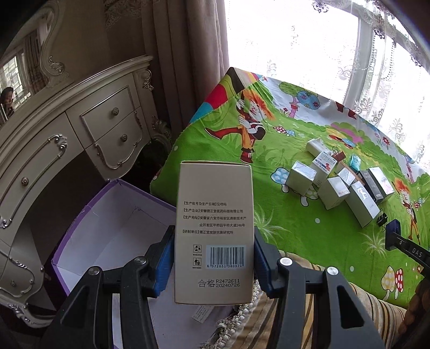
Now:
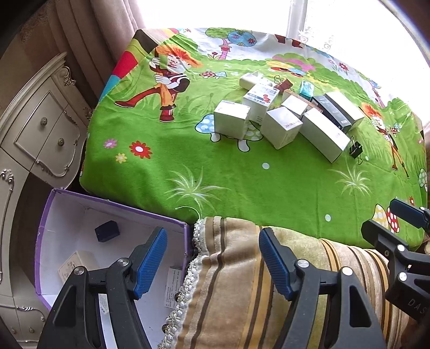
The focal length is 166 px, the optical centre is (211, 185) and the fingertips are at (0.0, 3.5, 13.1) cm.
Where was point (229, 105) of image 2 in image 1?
[303, 167]
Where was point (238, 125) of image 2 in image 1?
[306, 185]
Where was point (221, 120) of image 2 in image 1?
[294, 177]
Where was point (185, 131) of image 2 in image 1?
[262, 177]
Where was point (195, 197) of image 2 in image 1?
[264, 231]
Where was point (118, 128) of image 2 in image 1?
[206, 154]
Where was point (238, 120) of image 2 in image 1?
[308, 181]
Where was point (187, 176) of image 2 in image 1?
[260, 213]
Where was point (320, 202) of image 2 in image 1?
[348, 256]
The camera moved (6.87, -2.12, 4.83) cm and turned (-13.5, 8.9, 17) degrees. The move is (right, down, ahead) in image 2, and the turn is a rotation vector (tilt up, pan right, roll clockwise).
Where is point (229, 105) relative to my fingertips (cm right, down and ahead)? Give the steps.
Same point in image 1: (303, 167)
Lens distortion: too large to triangulate
Depth by eye ≈ 21.1 cm
Right of the camera ≈ 2.5 cm
Down from the camera ≈ -11.1 cm
From the fingertips = (right, down, depth) − fingertips = (2.5, -11.1, 21.1) − (0.0, 3.5, 13.1) = (2.5, -14.6, 8.0) cm
If I closed now, would that point be between the fingertips? no
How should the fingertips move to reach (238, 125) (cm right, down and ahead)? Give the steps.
Same point in image 1: (306, 185)
Lens distortion: too large to triangulate
Depth by eye ≈ 21.0 cm
Right of the camera ≈ 3.5 cm
Down from the camera ≈ -8.0 cm
From the fingertips = (right, down, depth) − fingertips = (3.5, -8.0, 21.0) − (0.0, 3.5, 13.1) = (3.5, -11.5, 7.9) cm
If I closed now, would that point be between the fingertips? no
